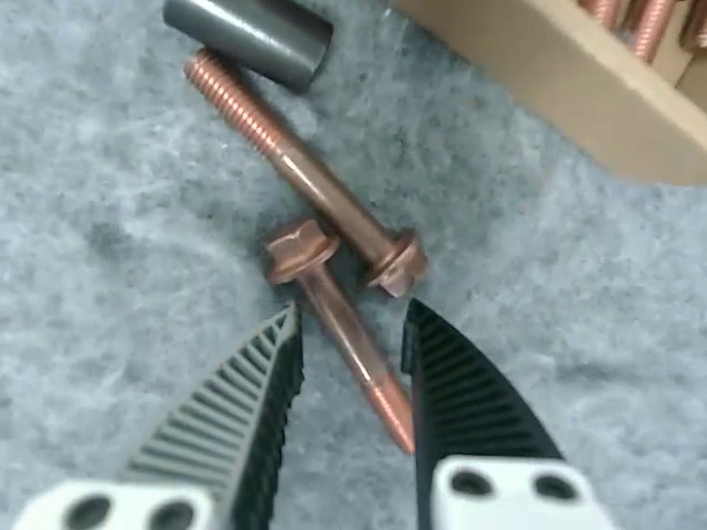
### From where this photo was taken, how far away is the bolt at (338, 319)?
Approximately 12.8 centimeters

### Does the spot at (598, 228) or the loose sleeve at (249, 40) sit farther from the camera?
The spot at (598, 228)

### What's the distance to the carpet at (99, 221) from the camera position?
Approximately 12.4 centimeters

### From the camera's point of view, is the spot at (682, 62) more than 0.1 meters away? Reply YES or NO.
YES

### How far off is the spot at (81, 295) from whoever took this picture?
Approximately 12.5 centimeters

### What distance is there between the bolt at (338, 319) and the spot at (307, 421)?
Approximately 3.1 centimeters

